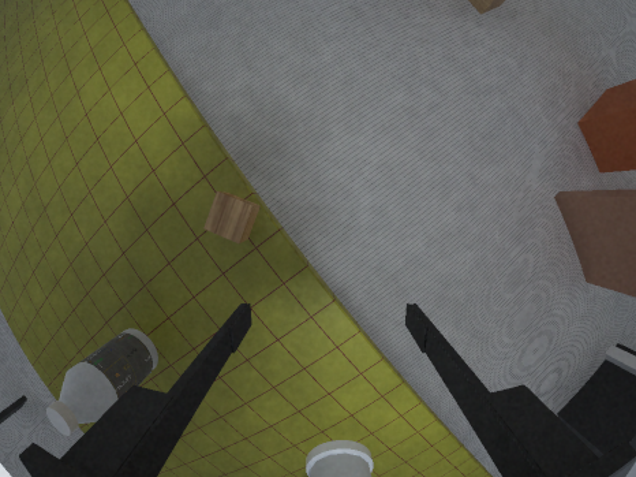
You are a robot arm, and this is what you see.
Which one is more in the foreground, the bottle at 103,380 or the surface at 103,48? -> bottle at 103,380
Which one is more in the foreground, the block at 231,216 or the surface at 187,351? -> block at 231,216
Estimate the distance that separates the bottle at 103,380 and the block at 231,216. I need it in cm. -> 20.5
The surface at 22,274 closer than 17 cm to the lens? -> No
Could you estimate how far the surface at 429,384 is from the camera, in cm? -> 101.9
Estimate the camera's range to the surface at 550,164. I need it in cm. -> 92.6
